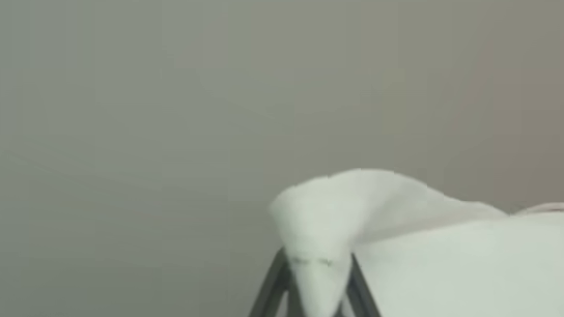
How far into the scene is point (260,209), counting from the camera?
0.359 m.

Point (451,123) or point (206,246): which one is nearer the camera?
Point (451,123).

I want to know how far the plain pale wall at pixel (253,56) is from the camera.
0.300 m.

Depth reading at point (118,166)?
0.356 m.

